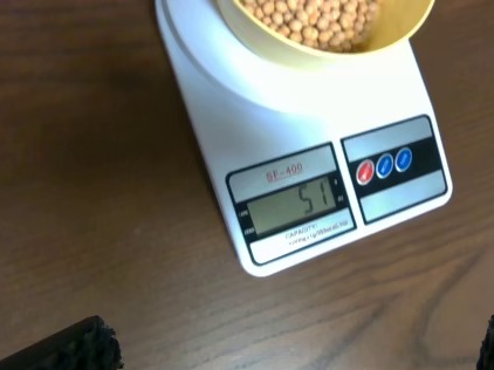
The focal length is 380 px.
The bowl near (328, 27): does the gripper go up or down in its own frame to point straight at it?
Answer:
up
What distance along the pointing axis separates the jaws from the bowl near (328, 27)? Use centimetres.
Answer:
16cm
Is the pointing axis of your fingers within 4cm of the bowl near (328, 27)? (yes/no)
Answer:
no
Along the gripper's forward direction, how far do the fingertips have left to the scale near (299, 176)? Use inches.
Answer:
5in
